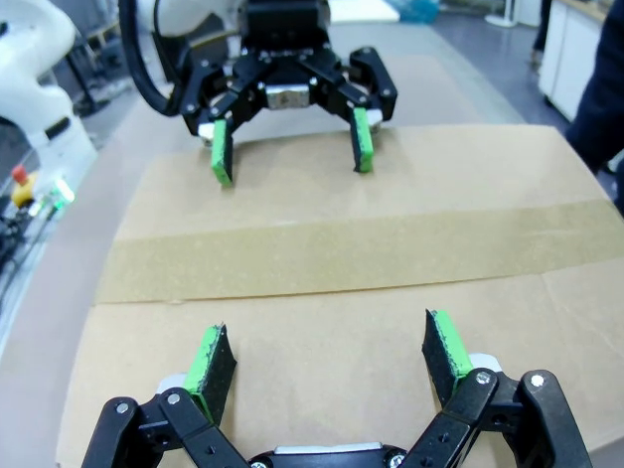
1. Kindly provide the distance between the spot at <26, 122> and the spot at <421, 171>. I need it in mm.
641
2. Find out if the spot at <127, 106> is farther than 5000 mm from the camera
no
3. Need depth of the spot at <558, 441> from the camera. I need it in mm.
62
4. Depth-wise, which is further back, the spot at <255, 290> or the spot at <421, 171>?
spot at <421, 171>
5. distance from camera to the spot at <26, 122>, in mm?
470
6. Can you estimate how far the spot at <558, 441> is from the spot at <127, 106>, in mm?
3393
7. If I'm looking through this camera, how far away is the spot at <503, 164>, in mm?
216
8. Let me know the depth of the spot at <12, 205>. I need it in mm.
658
